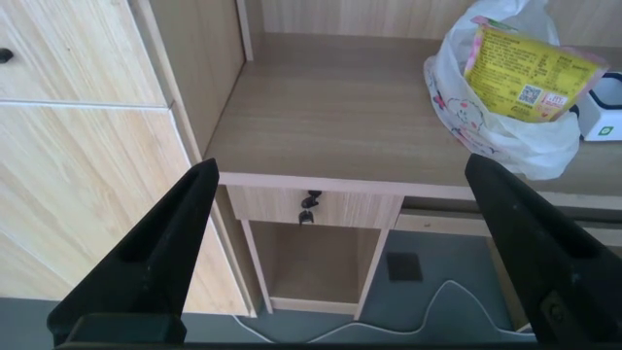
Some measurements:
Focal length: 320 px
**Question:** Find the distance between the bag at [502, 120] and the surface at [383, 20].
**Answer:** 39.1 centimeters

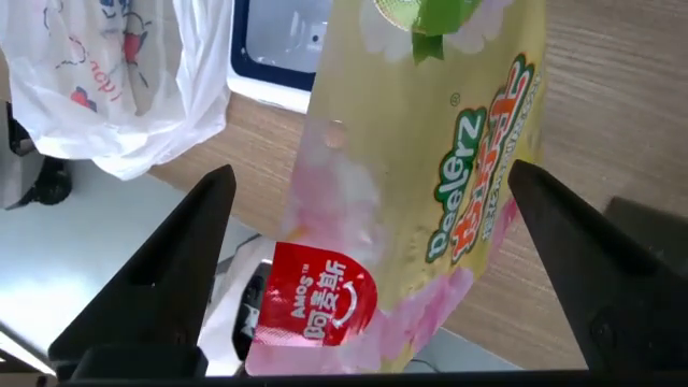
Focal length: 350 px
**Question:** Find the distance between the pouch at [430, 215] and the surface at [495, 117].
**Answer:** 4.2 centimeters

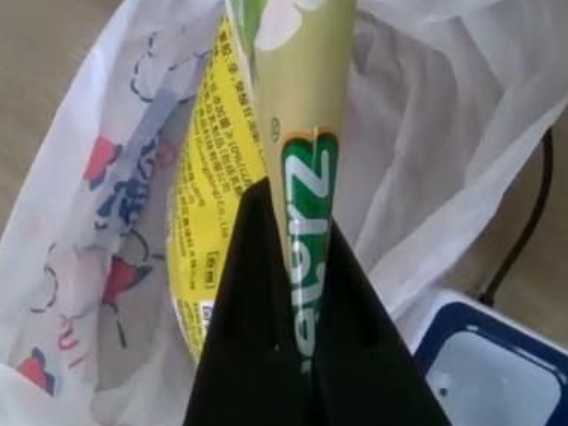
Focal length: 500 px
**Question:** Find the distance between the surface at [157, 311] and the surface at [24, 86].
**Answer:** 16.4 centimeters

